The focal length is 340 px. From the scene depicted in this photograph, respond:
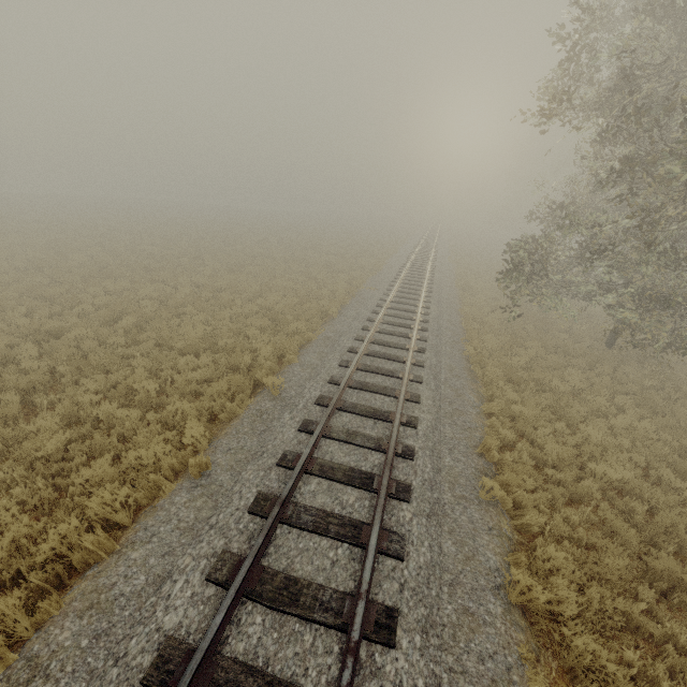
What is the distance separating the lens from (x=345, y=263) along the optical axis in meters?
26.5

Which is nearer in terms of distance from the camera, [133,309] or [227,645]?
[227,645]

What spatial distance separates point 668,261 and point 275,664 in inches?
528

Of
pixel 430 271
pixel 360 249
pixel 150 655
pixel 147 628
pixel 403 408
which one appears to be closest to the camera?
pixel 150 655

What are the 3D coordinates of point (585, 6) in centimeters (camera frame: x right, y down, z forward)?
(650, -903, 922)

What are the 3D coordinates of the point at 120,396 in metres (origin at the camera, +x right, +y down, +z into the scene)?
(-5.80, 1.38, 8.95)

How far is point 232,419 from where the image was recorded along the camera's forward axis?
8.21 meters

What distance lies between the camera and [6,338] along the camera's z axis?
9867mm

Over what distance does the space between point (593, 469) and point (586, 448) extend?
23.1 inches

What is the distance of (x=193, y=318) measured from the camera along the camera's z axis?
13.4 meters

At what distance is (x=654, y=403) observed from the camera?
34.8 feet

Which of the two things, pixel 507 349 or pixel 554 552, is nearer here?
pixel 554 552

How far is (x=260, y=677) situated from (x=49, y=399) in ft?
26.5

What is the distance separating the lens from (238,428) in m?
7.51

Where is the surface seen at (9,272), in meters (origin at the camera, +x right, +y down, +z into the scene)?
(-15.99, -3.41, 16.42)

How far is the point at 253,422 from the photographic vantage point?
7.75m

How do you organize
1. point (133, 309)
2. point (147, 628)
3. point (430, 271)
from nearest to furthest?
1. point (147, 628)
2. point (133, 309)
3. point (430, 271)

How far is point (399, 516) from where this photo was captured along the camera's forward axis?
5.67m

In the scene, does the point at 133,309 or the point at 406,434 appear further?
the point at 133,309

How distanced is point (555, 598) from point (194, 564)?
16.7ft

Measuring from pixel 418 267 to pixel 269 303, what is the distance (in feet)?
43.9

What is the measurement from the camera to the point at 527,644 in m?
4.34
